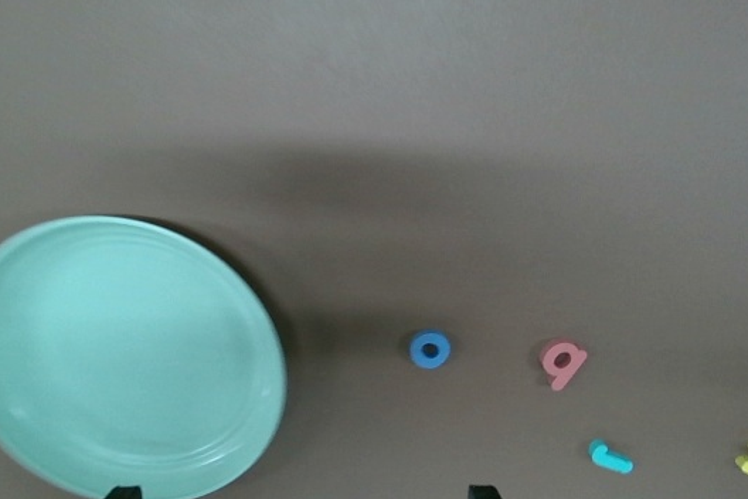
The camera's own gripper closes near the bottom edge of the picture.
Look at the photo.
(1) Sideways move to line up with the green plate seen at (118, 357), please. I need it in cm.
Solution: 13.4 centimeters left.
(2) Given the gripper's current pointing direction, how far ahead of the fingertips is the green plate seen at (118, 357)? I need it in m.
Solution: 0.189 meters.
